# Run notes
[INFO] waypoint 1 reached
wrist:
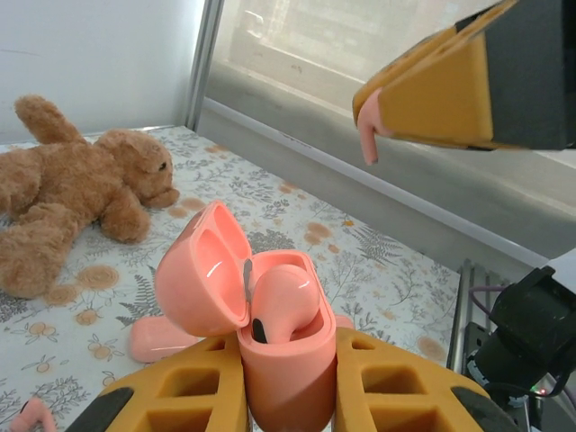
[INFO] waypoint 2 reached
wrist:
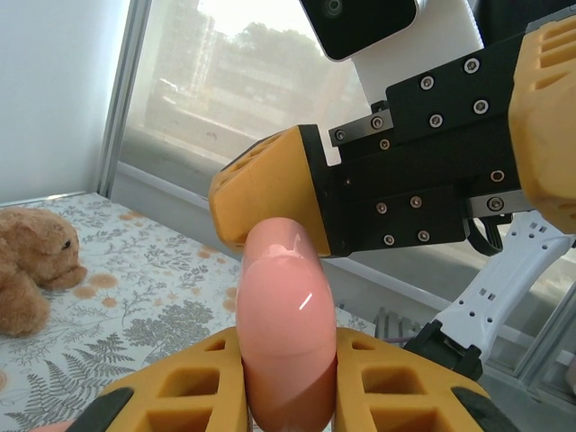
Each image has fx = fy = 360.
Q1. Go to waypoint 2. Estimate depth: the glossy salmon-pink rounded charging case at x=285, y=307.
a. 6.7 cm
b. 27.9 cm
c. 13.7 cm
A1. a

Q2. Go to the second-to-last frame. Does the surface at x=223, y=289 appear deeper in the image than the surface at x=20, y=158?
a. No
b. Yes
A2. a

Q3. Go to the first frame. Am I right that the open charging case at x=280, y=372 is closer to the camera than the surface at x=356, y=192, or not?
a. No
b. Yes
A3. b

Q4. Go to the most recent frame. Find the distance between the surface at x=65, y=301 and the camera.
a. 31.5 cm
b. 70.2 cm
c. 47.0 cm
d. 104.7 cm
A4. c

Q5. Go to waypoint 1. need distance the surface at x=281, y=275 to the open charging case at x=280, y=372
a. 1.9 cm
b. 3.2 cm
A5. a

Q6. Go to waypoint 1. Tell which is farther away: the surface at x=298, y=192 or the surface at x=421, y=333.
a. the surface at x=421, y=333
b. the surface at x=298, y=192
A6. b

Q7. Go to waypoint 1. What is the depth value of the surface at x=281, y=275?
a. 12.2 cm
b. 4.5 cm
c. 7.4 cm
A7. c

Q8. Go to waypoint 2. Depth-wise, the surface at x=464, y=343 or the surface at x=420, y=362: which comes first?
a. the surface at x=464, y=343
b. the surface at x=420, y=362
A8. b

